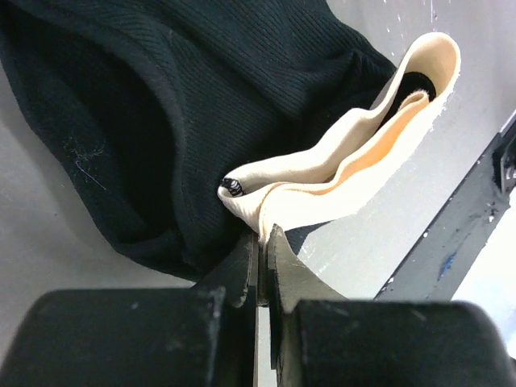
How far forward along the approach axis does the black fabric seen at [256, 88] sit relative to the gripper's fingertips? A rough figure will do.

The fingertips would come level with the black fabric seen at [256, 88] after a forward move of 3 cm.

Is the gripper lined up with the black fabric seen at [256, 88] to within 2.7 cm?

No.

